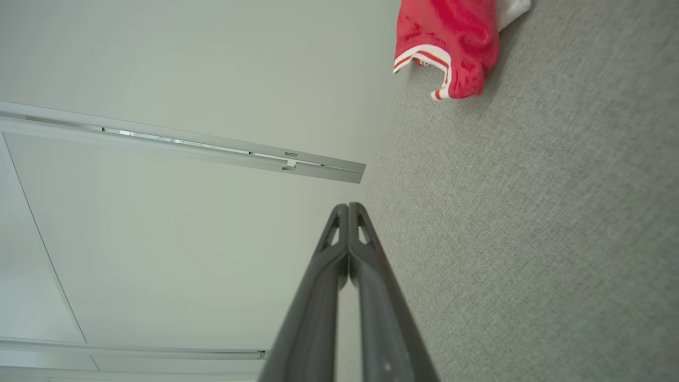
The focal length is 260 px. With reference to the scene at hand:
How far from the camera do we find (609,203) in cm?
11.1

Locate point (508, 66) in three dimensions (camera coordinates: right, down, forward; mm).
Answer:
(115, -85, 173)

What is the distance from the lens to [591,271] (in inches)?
4.50

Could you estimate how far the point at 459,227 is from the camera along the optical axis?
19.6 centimetres

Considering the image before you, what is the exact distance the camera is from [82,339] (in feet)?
3.483

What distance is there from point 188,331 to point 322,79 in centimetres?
116.0

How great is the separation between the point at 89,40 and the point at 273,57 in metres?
0.416

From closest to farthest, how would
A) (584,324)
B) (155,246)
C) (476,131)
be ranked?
(584,324), (476,131), (155,246)

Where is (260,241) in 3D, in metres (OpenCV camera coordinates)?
(-0.273, 0.172, 0.931)

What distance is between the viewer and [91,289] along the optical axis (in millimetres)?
937

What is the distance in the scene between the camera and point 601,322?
0.108m

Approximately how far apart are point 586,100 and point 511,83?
54 mm

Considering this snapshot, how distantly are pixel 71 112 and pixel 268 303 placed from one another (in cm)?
90.9

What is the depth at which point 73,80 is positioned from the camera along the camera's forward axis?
60.0cm

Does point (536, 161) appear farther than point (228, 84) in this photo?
No

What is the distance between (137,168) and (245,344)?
94.3cm

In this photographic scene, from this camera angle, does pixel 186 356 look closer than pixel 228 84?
No

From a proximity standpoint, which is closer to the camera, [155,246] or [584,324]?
[584,324]

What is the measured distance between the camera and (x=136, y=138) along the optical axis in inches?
27.06

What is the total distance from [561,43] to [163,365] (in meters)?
1.653

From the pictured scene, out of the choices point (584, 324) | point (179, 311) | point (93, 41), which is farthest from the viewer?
point (179, 311)

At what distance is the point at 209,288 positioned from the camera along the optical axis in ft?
3.320

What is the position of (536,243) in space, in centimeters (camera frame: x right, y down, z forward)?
(10.6, 2.7, 14.0)
